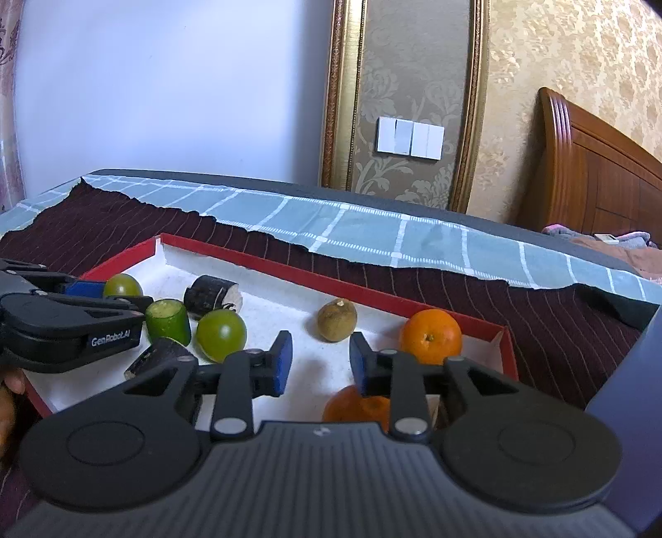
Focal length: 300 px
- need distance the spot at x=313, y=408 to the spot at x=392, y=152
(a) 690 millimetres
(b) 975 millimetres
- a
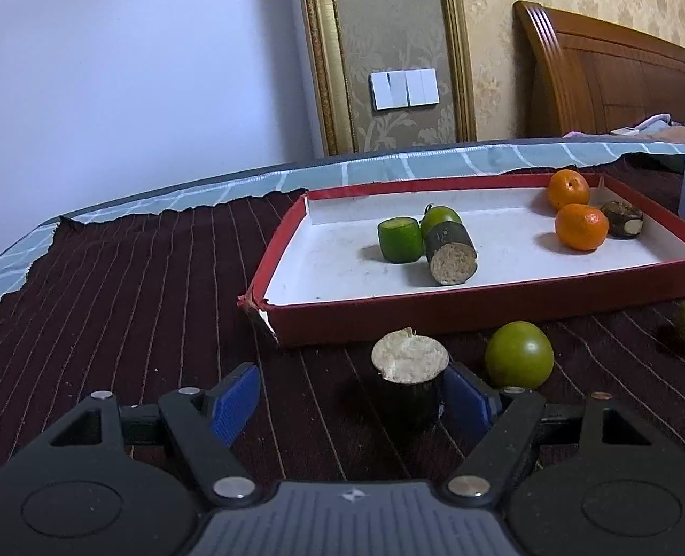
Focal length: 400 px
- need distance the spot at x=65, y=278 to the spot at x=83, y=16
(a) 1319 millimetres
(b) 412 millimetres
(c) 737 millimetres
- c
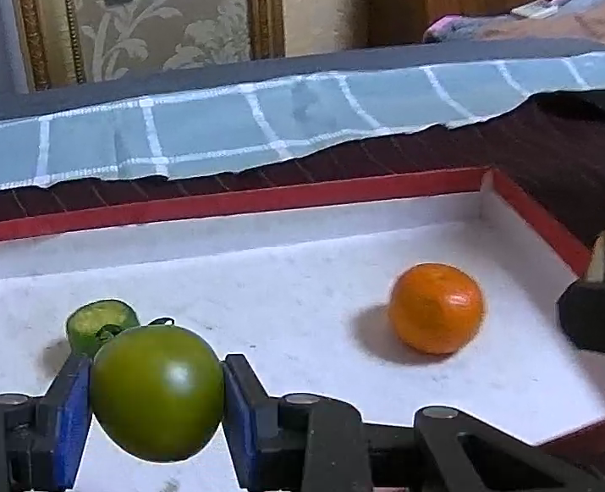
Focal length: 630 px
- need distance the spot at x=319, y=130 to the spot at x=492, y=462
(a) 430 millimetres
(b) 260 millimetres
- a
